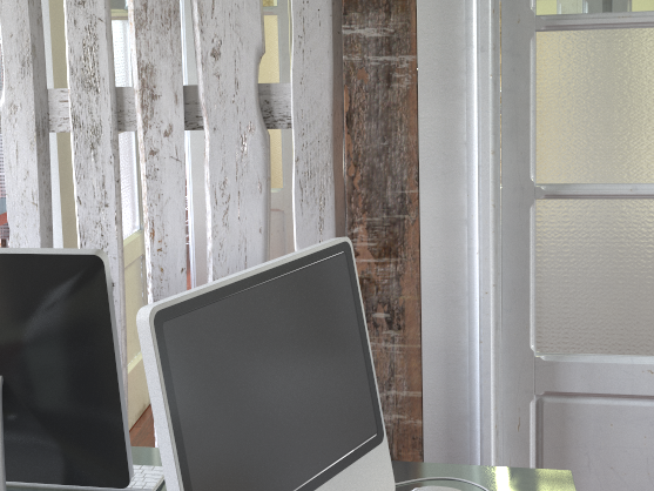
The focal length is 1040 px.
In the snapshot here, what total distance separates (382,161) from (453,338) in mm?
480

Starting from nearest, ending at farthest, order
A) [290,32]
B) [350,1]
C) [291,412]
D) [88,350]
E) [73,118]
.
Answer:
[291,412]
[88,350]
[350,1]
[73,118]
[290,32]

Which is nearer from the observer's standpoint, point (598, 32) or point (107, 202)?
point (598, 32)

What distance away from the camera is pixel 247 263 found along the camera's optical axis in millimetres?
2748

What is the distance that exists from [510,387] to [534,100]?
0.73m

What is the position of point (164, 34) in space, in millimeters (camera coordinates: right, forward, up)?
(-418, 2639, 545)

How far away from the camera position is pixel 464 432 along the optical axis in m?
2.73

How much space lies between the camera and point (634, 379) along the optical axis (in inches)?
106

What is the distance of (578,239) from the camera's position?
2651 mm

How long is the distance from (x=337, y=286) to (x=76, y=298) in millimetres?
402

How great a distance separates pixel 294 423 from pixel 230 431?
14 centimetres

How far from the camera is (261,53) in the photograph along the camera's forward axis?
262cm

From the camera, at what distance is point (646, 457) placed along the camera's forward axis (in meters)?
2.75

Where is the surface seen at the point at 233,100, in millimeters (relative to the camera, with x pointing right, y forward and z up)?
(-241, 2656, 373)

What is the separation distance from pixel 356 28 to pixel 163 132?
58 centimetres

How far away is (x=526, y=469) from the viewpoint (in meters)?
1.98

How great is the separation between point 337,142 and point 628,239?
0.75 meters

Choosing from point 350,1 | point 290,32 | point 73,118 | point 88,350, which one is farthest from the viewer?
point 290,32

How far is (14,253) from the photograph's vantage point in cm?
159

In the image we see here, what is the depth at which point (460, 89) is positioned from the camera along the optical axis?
8.34 ft

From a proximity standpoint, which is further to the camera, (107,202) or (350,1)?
(107,202)

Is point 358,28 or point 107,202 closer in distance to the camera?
point 358,28

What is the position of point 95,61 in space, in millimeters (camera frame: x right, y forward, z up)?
(-609, 2676, 484)
